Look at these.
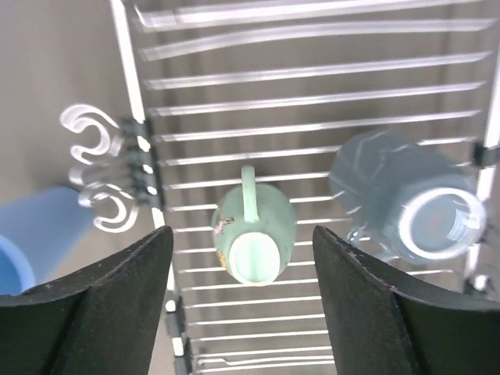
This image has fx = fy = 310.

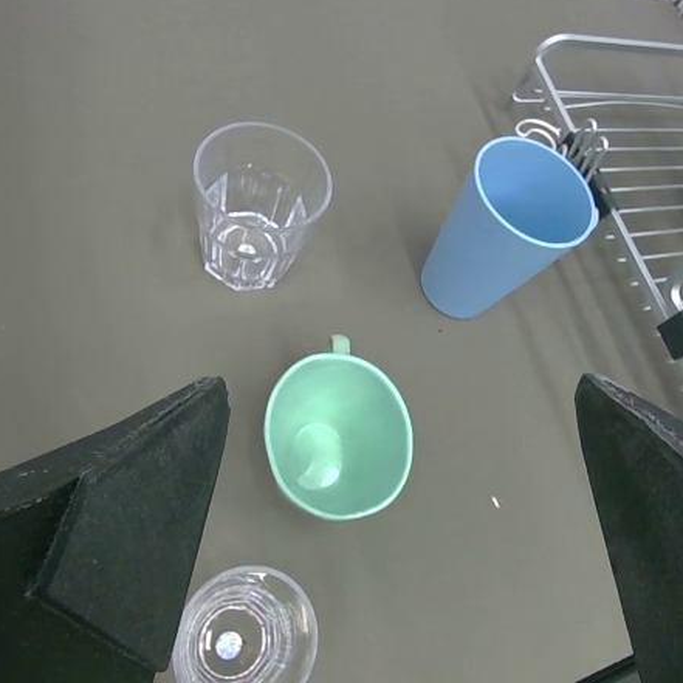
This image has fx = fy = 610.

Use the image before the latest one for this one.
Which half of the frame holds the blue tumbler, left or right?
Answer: Left
